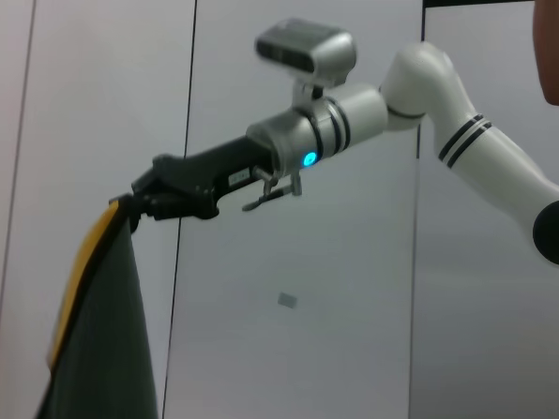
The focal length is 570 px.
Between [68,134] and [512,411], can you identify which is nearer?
[68,134]

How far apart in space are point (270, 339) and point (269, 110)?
0.361 metres

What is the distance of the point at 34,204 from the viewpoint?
0.601 m

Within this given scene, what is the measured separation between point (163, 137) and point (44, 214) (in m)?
0.268

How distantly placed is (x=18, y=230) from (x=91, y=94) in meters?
0.195

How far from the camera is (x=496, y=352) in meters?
1.137

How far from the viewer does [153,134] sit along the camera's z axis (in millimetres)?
820

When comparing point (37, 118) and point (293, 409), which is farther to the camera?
point (293, 409)

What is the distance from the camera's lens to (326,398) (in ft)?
2.830

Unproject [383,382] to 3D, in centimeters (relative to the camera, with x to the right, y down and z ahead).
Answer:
(15.5, 26.1, 86.1)

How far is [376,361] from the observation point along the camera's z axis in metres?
0.866

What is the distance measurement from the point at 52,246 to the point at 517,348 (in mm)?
908

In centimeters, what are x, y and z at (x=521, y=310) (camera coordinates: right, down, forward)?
(47.6, 20.1, 114.2)

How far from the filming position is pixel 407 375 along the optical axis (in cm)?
86.2

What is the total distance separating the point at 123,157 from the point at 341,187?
338 millimetres

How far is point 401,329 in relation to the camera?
870 mm

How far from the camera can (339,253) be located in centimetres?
88.7

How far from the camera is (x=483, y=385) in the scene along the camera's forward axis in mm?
1138

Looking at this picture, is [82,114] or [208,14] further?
[208,14]

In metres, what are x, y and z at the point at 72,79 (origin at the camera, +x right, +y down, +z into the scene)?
(-0.236, -0.149, 0.656)

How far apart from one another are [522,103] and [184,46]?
707mm
